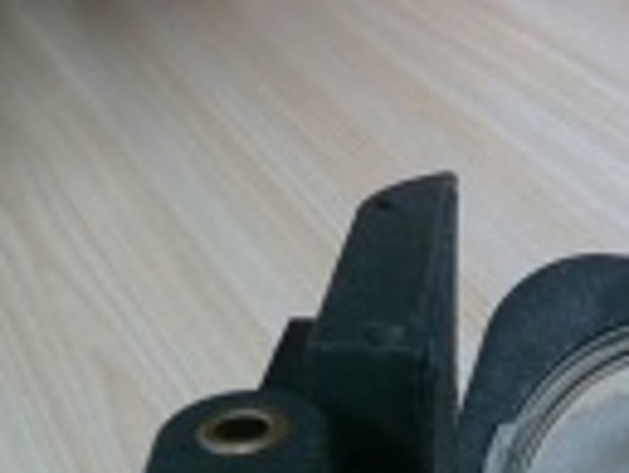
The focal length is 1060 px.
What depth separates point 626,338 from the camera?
0.162m

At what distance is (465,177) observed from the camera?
291 millimetres

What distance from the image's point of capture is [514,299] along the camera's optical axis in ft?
0.551

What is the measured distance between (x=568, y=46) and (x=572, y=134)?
34 millimetres

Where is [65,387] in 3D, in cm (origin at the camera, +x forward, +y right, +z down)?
(30.0, -6.4, 4.0)

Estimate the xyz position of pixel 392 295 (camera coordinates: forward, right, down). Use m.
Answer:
(0.083, 0.006, 0.004)

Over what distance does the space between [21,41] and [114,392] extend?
161 mm

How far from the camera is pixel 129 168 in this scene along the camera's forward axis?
340 mm

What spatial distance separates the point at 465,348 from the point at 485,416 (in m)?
0.101

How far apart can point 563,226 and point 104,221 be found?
0.139 metres

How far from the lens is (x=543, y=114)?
0.965ft

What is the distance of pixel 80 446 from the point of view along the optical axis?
287 millimetres

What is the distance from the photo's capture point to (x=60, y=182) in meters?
0.347

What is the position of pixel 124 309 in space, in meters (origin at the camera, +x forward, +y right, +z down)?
(0.308, -0.050, 0.020)

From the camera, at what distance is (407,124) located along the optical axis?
0.310m

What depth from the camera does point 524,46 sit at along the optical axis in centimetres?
31.1
